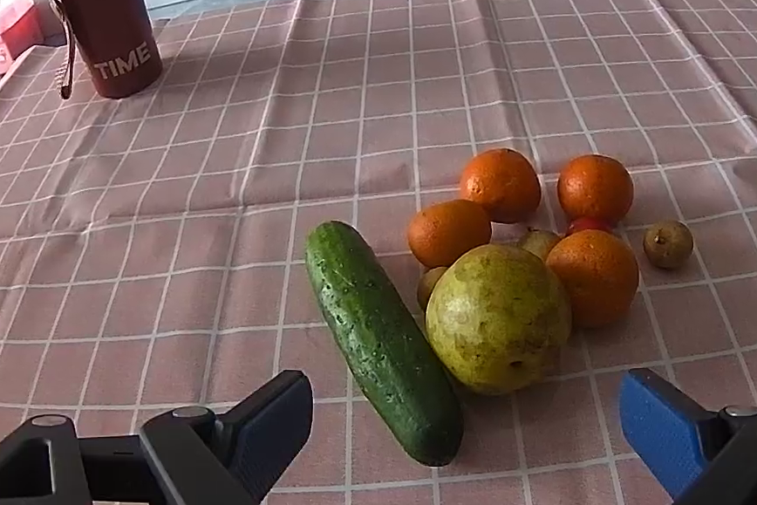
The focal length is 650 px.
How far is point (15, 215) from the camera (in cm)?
42.6
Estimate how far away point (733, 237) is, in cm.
36.3
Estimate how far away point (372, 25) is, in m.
0.586
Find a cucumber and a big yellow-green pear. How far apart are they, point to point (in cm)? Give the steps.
Cucumber: pixel (384, 342), depth ≈ 28.4 cm
Big yellow-green pear: pixel (497, 320), depth ≈ 26.4 cm
Difference across the image ≈ 5.1 cm
Depth difference = 28.4 - 26.4 = 2.0 cm
Straight-line distance = √(difference across the image² + depth difference²) = √(5.1² + 2.0²) = 5.5 cm
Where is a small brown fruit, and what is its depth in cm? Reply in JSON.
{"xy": [669, 246], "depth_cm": 33.7}
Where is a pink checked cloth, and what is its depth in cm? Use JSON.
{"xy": [201, 185], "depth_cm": 42.8}
